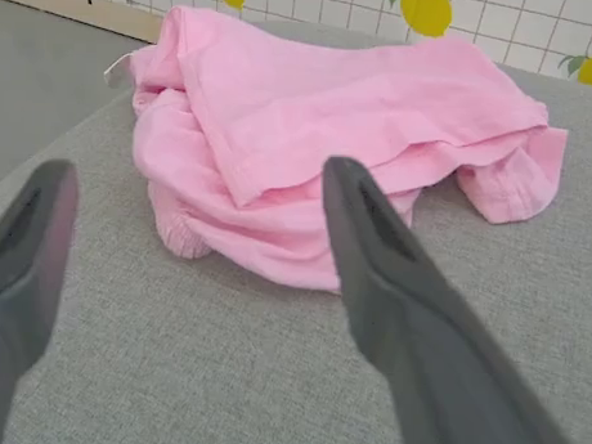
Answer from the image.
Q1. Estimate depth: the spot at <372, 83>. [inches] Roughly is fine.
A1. 13 in.

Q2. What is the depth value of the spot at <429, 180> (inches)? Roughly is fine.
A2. 13 in.

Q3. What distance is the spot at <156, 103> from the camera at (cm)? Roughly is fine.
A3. 30 cm.

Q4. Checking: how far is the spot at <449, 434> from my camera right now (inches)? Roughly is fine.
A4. 3 in.

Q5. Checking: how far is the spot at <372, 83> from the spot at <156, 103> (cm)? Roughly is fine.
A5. 11 cm.

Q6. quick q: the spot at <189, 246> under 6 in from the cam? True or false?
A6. False.

